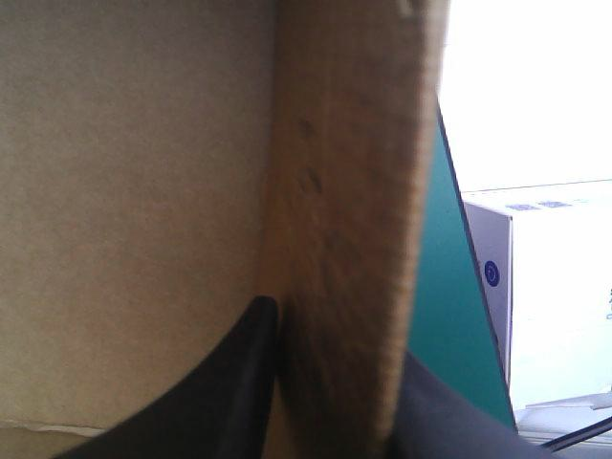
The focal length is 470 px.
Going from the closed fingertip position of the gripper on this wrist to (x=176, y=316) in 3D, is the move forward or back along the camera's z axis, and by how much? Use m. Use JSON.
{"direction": "forward", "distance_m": 0.052}

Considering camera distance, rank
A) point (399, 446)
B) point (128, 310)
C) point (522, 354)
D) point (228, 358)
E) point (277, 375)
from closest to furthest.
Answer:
point (399, 446), point (228, 358), point (277, 375), point (128, 310), point (522, 354)

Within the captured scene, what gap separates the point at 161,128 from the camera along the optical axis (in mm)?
160

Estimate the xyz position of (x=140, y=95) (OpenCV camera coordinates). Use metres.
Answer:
(-0.055, -0.037, 0.157)

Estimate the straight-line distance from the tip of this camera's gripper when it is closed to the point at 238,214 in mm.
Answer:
60

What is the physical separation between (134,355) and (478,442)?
14.3 centimetres

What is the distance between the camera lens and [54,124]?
157 mm

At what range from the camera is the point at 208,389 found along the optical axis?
0.077 metres

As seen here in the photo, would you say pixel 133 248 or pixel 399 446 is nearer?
pixel 399 446

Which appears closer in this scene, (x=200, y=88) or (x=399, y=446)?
(x=399, y=446)

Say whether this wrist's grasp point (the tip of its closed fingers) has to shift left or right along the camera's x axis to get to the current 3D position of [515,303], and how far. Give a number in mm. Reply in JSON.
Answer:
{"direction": "right", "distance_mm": 112}

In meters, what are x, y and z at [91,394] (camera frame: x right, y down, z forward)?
(-0.079, 0.069, 0.177)

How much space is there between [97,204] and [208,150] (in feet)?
0.140

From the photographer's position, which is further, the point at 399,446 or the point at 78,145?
the point at 78,145

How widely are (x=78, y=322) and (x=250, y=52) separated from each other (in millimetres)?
113

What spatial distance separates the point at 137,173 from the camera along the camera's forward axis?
162 millimetres

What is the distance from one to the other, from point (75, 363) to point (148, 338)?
1.09 inches

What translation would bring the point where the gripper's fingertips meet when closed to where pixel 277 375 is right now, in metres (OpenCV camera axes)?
(-0.009, 0.012, 0.003)

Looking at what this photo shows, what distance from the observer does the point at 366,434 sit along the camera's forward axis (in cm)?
7.6

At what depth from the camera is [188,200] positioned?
0.543ft

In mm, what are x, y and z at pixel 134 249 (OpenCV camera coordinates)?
(-60, 15, 168)

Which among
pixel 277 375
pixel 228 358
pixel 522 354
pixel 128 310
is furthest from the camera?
pixel 522 354

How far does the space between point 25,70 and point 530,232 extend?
23.9 centimetres

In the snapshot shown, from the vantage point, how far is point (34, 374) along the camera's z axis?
0.173 meters

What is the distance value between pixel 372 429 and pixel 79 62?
0.141 meters

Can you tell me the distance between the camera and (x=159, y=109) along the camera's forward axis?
159mm

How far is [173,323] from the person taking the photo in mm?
174
